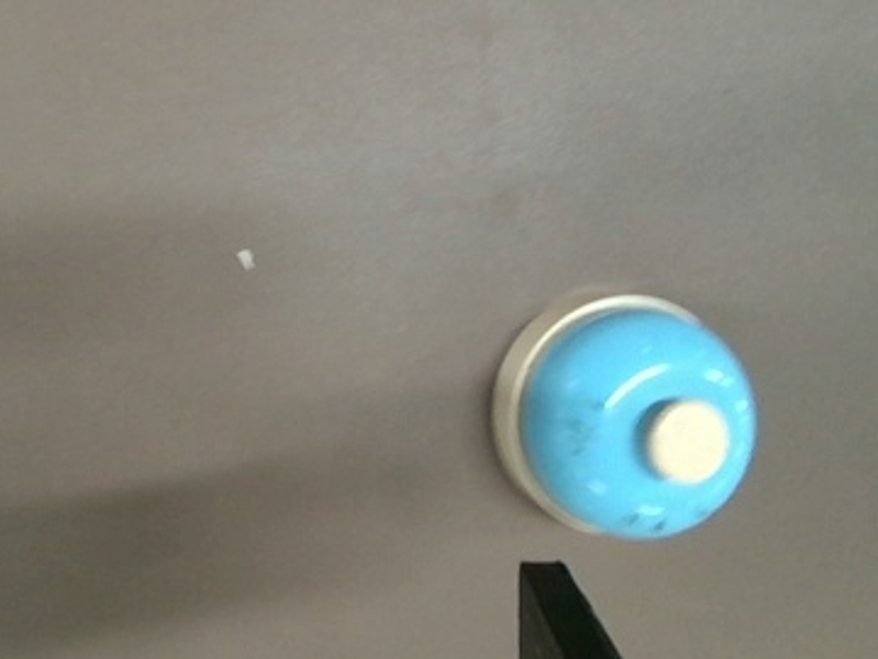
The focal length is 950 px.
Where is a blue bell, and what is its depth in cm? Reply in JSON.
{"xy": [630, 418], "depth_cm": 22.7}
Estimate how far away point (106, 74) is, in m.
0.25
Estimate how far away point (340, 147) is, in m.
0.25
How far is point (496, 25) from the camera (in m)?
0.26
